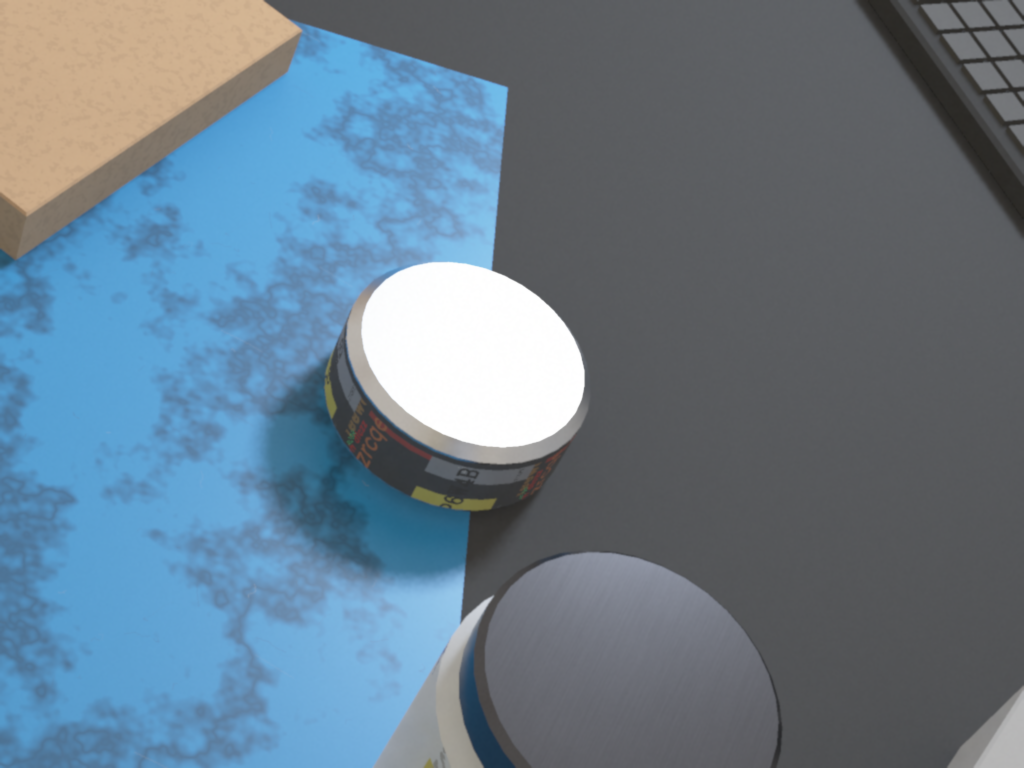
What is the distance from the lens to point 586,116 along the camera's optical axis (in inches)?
32.45

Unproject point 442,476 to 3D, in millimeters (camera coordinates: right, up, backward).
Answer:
(-22, -30, -655)

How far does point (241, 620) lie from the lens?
2.032 ft

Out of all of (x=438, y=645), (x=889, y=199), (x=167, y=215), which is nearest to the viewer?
(x=438, y=645)

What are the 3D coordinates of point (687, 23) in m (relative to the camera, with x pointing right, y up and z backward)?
(0.076, 0.156, -0.887)

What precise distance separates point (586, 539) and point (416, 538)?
6.1 cm

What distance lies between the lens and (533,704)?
469mm

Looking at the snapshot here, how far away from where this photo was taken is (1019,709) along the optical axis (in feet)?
2.10

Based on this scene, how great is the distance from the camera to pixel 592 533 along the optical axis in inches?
27.12

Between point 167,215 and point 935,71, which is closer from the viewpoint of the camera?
point 167,215

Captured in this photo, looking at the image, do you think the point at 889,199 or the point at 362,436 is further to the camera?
the point at 889,199

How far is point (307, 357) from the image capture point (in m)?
0.69

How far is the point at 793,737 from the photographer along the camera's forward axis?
0.66m

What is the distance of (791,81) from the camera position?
887 millimetres

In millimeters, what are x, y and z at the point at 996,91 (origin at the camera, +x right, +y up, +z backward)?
(215, 130, -908)

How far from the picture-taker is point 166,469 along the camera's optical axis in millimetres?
645

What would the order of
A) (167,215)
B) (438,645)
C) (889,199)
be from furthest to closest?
(889,199) → (167,215) → (438,645)

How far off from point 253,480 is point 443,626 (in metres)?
0.08

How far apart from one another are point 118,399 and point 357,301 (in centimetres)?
8.4

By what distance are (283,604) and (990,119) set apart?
0.43m

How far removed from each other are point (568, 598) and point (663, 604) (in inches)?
0.99

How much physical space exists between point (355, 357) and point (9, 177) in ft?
0.42

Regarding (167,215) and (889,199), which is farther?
(889,199)
